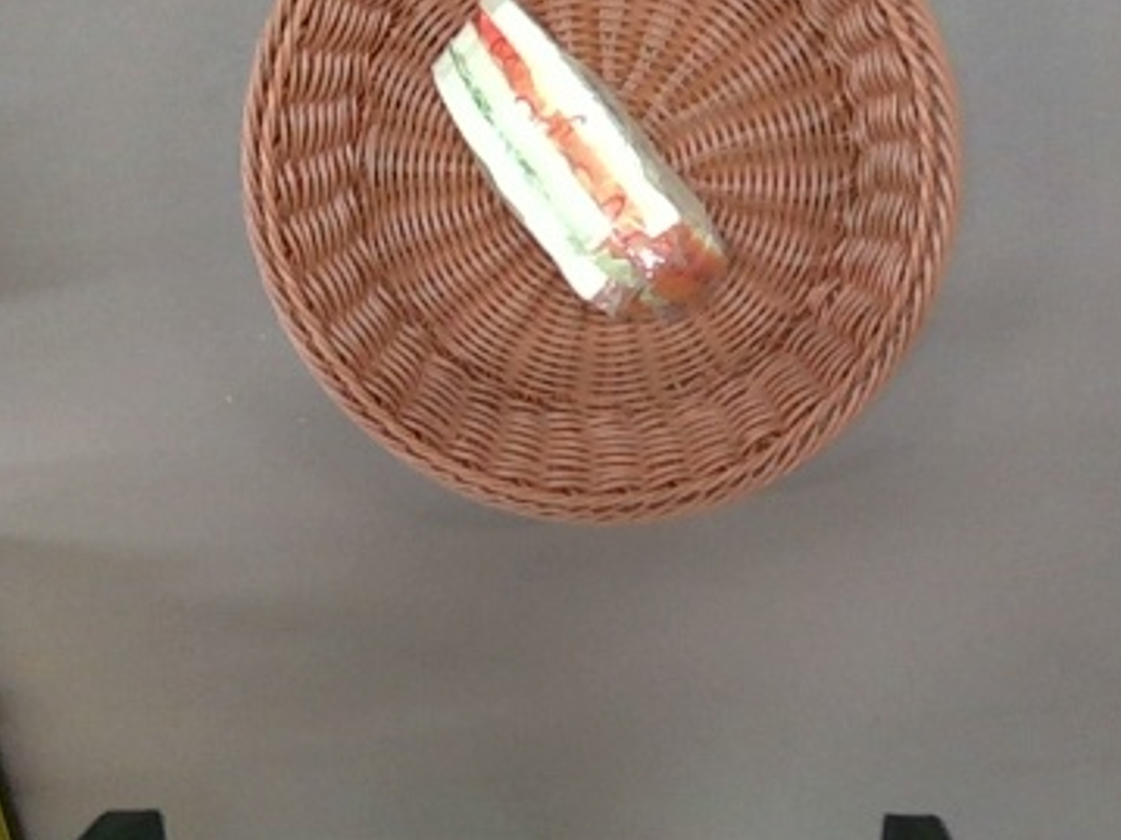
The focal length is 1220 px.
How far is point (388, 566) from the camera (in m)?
0.609
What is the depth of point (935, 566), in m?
0.598
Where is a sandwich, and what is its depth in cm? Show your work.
Location: (569, 167)
Edge pixels: (514, 208), (621, 116)
Apparent size = √((621 - 514)² + (208 - 116)²) = 141 px
Actual size ≈ 5.2 cm
Depth = focal length · actual size / apparent size = 1220 · 5.2 / 141 = 45.0 cm
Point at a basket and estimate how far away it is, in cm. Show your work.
Location: (370, 304)
Edge pixels: (245, 154), (960, 154)
Apparent size = 960 - 245 = 715 px
Actual size ≈ 29.1 cm
Depth = focal length · actual size / apparent size = 1220 · 29.1 / 715 = 49.7 cm
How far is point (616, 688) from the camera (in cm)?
62.5
